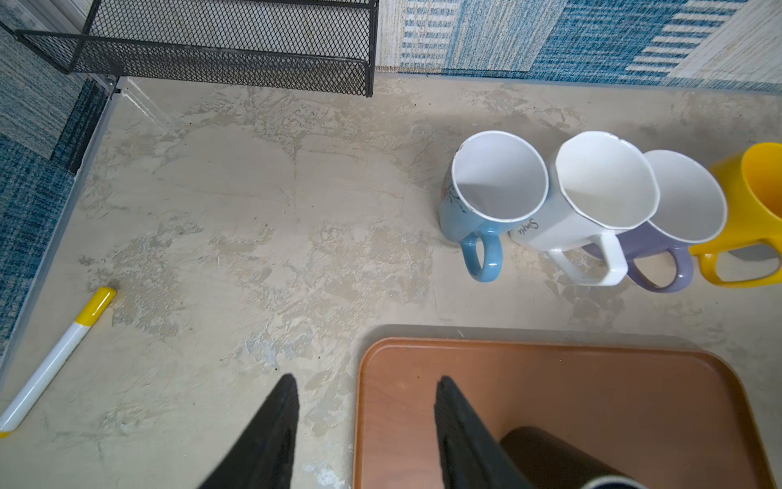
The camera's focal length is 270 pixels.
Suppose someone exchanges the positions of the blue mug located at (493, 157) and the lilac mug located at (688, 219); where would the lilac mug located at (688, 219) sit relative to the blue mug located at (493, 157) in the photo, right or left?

left

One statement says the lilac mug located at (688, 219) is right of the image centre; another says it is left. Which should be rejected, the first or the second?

the second

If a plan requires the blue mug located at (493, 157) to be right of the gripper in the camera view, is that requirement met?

yes

